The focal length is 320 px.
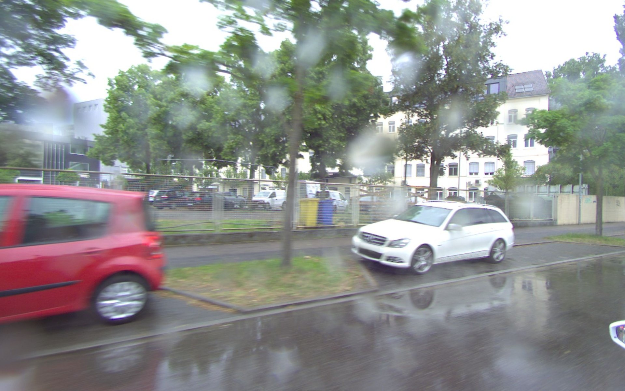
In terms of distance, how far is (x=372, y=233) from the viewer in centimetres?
696

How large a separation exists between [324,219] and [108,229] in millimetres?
8275

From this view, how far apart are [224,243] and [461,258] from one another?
253 inches

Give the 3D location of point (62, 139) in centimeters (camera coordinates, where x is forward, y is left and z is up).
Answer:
(6333, 4991, 1103)

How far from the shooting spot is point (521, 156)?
1833 inches

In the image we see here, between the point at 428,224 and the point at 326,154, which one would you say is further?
the point at 326,154

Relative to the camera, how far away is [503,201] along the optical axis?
1728cm

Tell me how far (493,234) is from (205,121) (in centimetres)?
1855

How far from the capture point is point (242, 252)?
387 inches

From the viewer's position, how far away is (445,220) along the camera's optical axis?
714cm

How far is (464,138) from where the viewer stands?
15643mm

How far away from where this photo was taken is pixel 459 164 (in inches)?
1973

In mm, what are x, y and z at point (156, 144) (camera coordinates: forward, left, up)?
(23557, 11637, 3788)

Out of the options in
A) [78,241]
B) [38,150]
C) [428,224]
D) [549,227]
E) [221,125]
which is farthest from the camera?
[38,150]

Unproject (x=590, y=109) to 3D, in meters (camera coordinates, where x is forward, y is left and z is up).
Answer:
(13.01, -11.18, 3.42)

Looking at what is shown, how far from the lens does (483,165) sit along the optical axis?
49.0m

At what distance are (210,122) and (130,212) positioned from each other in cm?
1843

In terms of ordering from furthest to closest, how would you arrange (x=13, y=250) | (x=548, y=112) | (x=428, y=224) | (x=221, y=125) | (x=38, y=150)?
(x=38, y=150)
(x=221, y=125)
(x=548, y=112)
(x=428, y=224)
(x=13, y=250)

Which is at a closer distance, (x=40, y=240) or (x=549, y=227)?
(x=40, y=240)

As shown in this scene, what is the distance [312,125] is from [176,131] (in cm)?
2122

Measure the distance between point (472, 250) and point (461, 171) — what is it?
153ft

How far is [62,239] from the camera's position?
3511mm
